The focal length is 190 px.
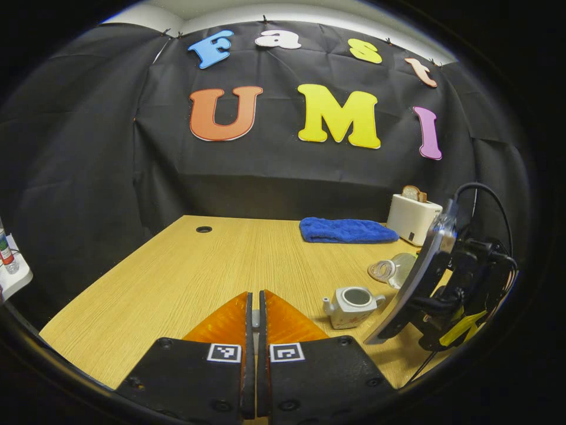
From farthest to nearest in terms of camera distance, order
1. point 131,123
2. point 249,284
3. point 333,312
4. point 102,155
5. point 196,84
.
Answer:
point 196,84, point 131,123, point 102,155, point 249,284, point 333,312

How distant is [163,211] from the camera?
0.65 m

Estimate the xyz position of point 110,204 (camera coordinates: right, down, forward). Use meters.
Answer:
(-0.620, -0.039, 0.473)

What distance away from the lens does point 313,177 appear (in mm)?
676

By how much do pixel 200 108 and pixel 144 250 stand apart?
2.035 feet

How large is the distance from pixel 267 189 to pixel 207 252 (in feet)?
1.16

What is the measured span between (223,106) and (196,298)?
28.47 inches

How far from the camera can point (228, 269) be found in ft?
1.16

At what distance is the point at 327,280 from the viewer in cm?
34.5

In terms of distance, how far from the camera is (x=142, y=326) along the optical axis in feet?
0.51

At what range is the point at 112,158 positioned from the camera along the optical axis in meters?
0.45

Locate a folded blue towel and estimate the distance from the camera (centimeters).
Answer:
(345,231), 55.2 centimeters

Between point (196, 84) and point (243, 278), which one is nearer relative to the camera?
point (243, 278)

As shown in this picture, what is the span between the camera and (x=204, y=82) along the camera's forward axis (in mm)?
558

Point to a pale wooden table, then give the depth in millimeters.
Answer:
[207, 265], 356 millimeters

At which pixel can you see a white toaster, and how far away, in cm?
(412, 218), 51.7 cm

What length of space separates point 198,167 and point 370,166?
2.174 ft

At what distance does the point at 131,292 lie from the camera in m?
0.21

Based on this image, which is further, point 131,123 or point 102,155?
point 131,123

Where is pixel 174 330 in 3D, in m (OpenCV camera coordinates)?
(-0.135, 0.178, 0.169)
